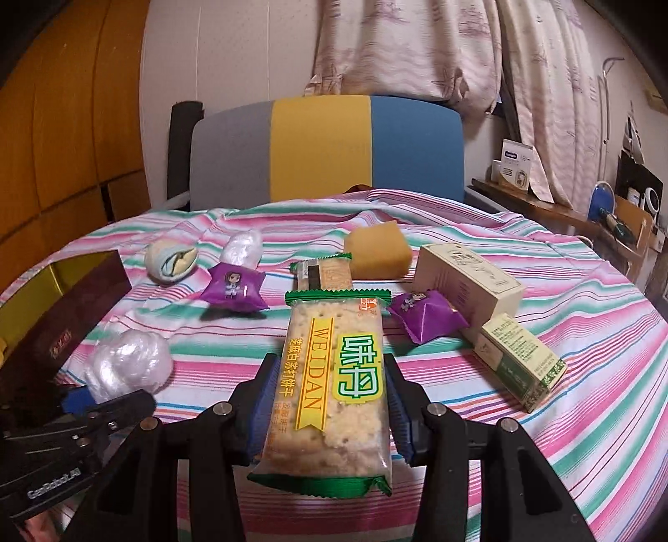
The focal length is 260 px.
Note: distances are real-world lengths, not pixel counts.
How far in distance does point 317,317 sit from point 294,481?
0.080 m

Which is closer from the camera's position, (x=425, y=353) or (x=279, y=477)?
(x=279, y=477)

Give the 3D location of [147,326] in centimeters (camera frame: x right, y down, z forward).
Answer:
(-16.1, 3.2, 18.6)

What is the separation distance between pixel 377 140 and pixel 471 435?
0.946 m

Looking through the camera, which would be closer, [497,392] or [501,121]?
[497,392]

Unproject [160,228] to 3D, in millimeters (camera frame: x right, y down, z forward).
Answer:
(-350, -132, 442)

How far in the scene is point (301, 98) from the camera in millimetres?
785

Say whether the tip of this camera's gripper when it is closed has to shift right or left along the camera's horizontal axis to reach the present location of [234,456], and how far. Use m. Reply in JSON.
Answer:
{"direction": "left", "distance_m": 0.029}

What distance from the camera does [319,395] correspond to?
95mm

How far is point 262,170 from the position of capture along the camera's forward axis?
0.860m

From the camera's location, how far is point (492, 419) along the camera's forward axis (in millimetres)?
121

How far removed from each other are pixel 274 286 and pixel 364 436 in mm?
179

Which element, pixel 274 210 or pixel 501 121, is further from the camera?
pixel 501 121

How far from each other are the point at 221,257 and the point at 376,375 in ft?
0.691

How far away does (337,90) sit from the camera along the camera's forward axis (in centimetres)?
84.7

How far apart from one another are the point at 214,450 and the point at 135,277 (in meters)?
0.319

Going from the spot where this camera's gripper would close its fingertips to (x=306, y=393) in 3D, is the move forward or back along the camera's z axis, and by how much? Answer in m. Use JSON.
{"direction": "back", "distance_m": 0.033}

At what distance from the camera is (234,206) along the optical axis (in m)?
0.920

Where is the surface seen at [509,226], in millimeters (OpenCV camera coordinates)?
(470, -167, 523)

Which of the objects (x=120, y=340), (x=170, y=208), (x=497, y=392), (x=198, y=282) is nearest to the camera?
(x=120, y=340)

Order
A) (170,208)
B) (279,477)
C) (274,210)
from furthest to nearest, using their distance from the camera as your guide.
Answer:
(170,208), (274,210), (279,477)

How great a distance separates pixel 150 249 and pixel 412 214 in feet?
1.353

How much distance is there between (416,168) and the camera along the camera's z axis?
81.5 centimetres

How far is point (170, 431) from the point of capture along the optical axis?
64 millimetres

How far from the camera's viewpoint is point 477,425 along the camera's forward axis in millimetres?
68

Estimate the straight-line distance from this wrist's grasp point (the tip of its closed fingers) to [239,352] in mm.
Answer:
79

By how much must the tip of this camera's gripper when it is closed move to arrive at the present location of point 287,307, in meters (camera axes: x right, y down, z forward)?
(-0.036, -0.022, 0.088)
